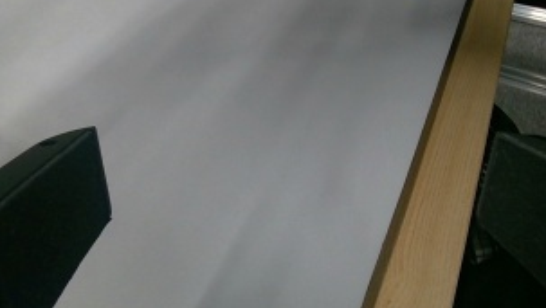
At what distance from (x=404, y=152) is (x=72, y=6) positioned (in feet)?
0.763

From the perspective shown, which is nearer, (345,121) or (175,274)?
(175,274)

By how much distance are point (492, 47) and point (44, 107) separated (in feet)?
0.906

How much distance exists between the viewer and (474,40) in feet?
0.870

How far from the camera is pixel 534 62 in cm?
116.2

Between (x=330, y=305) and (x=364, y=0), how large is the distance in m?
0.209

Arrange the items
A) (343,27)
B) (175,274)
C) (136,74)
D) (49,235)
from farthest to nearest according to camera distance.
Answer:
(343,27), (136,74), (175,274), (49,235)

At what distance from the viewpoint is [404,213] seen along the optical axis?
181 millimetres

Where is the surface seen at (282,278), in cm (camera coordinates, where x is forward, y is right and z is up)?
(14.7, 0.3, -4.7)

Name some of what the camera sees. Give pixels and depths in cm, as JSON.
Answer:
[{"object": "matt white sheet", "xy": [245, 117], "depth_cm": 19.9}, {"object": "bench", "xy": [415, 235], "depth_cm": 17.3}]

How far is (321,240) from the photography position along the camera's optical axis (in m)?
0.157

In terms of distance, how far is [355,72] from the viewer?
222 millimetres

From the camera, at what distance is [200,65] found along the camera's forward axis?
224 millimetres

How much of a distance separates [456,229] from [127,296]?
0.465 feet

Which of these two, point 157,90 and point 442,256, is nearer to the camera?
point 442,256

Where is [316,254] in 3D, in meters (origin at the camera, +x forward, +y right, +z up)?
(0.153, 0.017, -0.039)

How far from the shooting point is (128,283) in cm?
14.5

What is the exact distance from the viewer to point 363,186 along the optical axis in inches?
6.83
